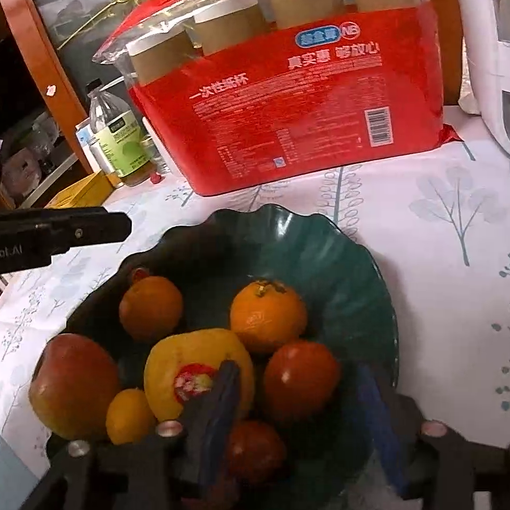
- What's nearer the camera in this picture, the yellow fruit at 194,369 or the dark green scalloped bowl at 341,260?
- The yellow fruit.
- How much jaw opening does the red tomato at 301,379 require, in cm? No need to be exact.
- Approximately 4cm.
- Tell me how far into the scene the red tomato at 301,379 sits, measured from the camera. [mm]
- Approximately 134mm.
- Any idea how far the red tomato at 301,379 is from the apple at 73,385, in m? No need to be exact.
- Approximately 0.13m.
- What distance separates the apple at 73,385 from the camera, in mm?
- Approximately 136mm.
